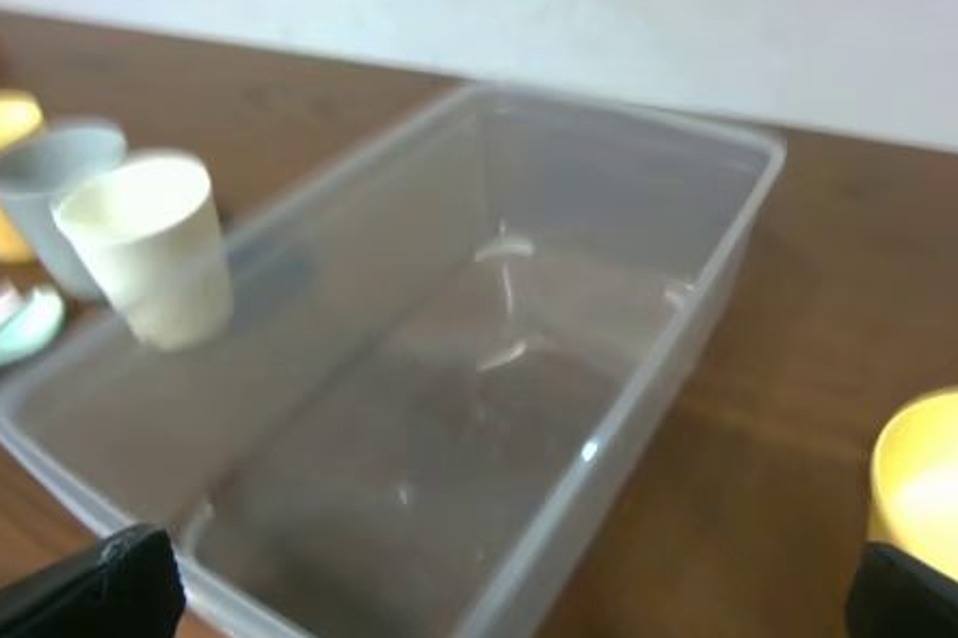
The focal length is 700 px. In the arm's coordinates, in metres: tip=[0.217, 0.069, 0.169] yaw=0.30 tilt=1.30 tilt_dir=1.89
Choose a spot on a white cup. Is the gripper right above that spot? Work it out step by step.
White cup: pixel (161, 232)
Spot straight below the gripper: below the image
Offset right in the image ≈ -0.179 m
Offset up in the image ≈ 0.248 m
Image right, in the arm's axes = (cos(yaw), sin(yaw)) = (cos(0.30), sin(0.30)) = (0.955, 0.296)
Image up, in the arm's axes = (-sin(yaw), cos(yaw)) = (-0.296, 0.955)
Move = offset right × image right + offset up × image up = -0.179 × (0.955, 0.296) + 0.248 × (-0.296, 0.955) = (-0.244, 0.184) m
New position = tip + move = (0.217, 0.069) + (-0.244, 0.184) = (-0.027, 0.253) m
Distance to move = √((-0.244)² + 0.184²) = 0.306 m
Lined up (within 0.02 m)? 0.306 ≥ 0.02, so no
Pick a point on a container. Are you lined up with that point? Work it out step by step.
Container: pixel (373, 450)
Spot straight below the gripper: below the image
Offset right in the image ≈ -0.078 m
Offset up in the image ≈ 0.176 m
Image right, in the arm's axes = (cos(yaw), sin(yaw)) = (cos(0.30), sin(0.30)) = (0.955, 0.296)
Image up, in the arm's axes = (-sin(yaw), cos(yaw)) = (-0.296, 0.955)
Move = offset right × image right + offset up × image up = -0.078 × (0.955, 0.296) + 0.176 × (-0.296, 0.955) = (-0.127, 0.145) m
New position = tip + move = (0.217, 0.069) + (-0.127, 0.145) = (0.090, 0.214) m
Distance to move = √((-0.127)² + 0.145²) = 0.193 m
Lined up (within 0.02 m)? 0.193 ≥ 0.02, so no
